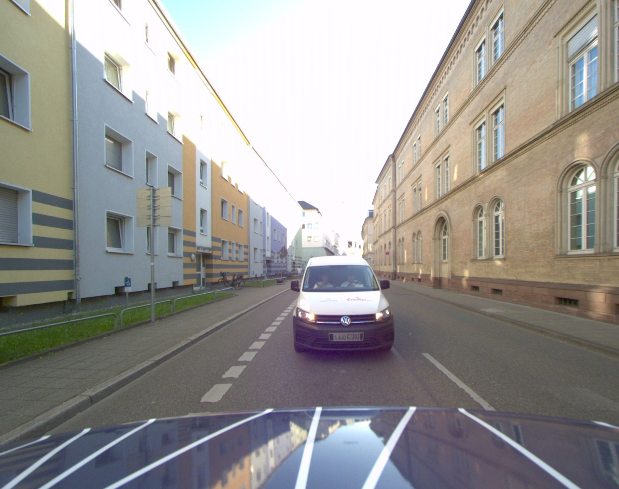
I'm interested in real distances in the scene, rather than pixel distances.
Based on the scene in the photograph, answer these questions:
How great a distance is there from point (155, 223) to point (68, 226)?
279cm

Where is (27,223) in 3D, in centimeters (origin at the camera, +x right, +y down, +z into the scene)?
(-669, -47, 694)

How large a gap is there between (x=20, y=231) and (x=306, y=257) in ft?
197

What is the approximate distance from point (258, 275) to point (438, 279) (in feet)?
52.3

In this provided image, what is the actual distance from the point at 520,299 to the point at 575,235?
288 cm

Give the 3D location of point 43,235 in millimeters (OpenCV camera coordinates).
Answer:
(-6697, -195, 7323)

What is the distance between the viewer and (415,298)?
14468mm

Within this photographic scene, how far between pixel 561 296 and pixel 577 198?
3087mm

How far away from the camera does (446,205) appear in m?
17.3

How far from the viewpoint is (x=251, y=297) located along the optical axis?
14062mm

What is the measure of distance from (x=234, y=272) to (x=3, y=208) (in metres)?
14.3

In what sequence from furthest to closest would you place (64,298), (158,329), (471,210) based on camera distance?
(471,210) → (64,298) → (158,329)

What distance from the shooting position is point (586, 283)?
736 cm

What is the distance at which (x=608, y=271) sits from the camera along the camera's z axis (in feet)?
22.2

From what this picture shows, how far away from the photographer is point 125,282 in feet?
32.4

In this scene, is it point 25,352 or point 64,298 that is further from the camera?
point 64,298

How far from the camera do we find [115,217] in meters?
9.93

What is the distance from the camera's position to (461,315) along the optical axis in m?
9.56

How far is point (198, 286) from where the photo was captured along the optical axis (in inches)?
634

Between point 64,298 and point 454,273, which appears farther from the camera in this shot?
point 454,273

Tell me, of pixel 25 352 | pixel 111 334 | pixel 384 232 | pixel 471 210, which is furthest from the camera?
pixel 384 232

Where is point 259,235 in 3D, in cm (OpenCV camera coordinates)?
(-476, -76, 2717)

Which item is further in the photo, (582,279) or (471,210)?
(471,210)
